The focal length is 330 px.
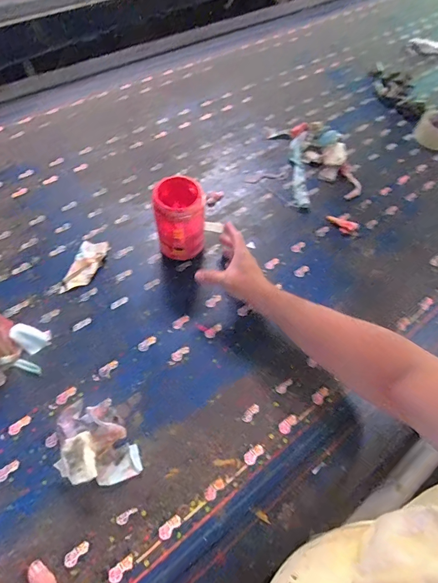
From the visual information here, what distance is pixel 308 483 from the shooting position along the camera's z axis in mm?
510

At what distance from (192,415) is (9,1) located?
1.818m

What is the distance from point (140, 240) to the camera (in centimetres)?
72.8

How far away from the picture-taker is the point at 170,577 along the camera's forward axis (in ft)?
1.465

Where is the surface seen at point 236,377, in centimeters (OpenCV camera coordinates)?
(3.0, 14.9, 57.9)

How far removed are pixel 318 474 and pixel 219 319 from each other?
300 mm

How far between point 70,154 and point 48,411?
2.096 feet

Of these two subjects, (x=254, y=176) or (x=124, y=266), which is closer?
(x=124, y=266)

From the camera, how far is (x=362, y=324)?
1.625 ft

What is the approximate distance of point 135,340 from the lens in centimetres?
60.4

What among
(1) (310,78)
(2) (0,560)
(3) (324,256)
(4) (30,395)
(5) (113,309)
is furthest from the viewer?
(1) (310,78)

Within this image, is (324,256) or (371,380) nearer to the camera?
(371,380)

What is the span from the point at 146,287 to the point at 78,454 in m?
0.313

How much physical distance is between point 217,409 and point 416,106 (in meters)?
1.094

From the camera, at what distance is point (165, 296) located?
2.141 ft

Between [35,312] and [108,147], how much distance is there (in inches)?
19.55

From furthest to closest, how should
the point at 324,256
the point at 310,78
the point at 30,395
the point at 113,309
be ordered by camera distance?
the point at 310,78
the point at 324,256
the point at 113,309
the point at 30,395

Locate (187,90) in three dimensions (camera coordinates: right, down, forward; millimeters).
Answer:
(-96, -618, 1024)

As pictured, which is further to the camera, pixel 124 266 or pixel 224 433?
pixel 124 266

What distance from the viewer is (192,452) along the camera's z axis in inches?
20.36

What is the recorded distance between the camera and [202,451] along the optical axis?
51.8 cm

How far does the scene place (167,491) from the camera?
491 mm

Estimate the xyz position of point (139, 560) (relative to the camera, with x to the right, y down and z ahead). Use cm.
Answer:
(-10.7, 36.4, 45.2)
